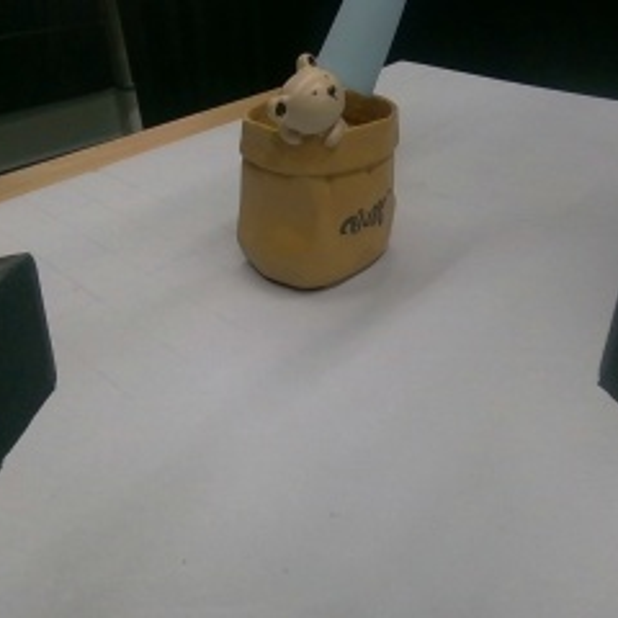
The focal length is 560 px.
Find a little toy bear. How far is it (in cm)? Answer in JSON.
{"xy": [307, 106], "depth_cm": 22.4}
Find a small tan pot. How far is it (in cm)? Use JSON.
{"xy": [320, 202], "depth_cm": 25.4}
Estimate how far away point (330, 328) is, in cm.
25.7
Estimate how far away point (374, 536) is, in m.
0.173
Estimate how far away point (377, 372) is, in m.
0.233
